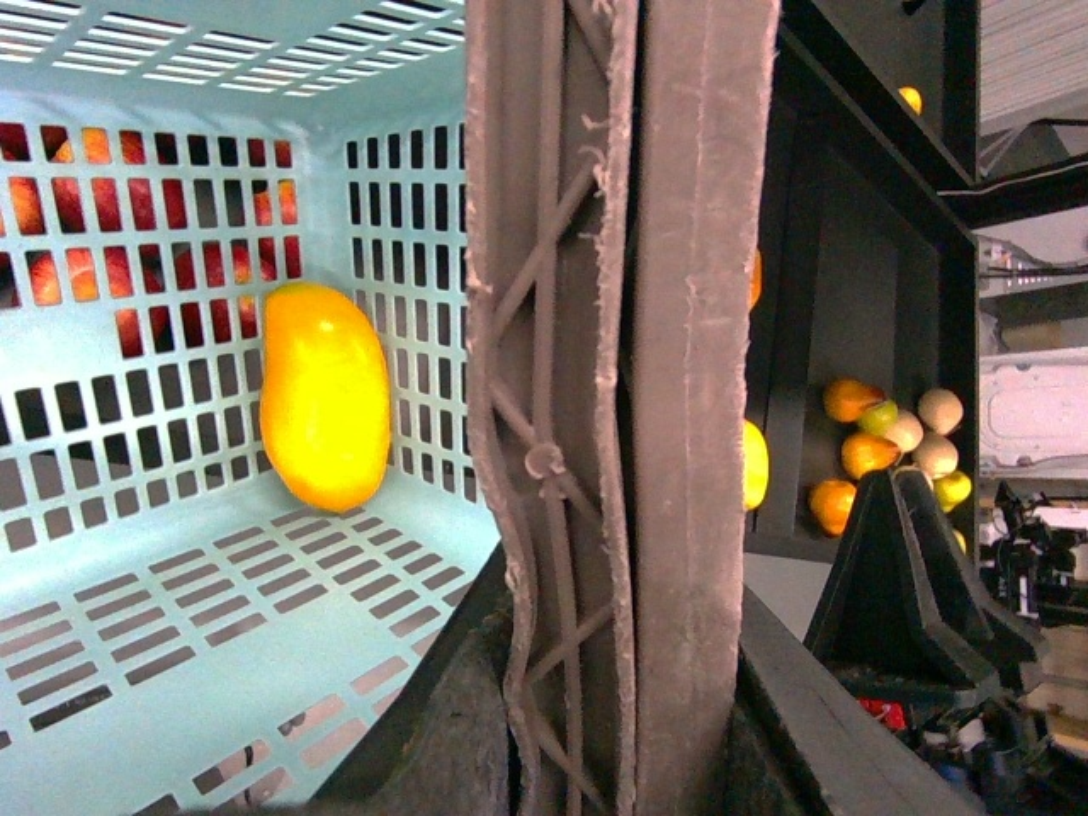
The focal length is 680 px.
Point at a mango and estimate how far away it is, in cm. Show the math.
Position in the image: (325, 400)
Endpoints: (325, 286), (325, 512)
Span in the image = 512 - 286 = 226 px
Actual span ≈ 11.3 cm
Distance from the camera = focal length × actual span / span in the image = 680 × 11.3 / 226 = 34.0 cm
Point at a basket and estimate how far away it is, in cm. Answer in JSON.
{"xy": [102, 646], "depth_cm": 26.2}
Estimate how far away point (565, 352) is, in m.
0.075
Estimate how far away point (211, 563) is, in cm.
31.4
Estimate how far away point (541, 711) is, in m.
0.077
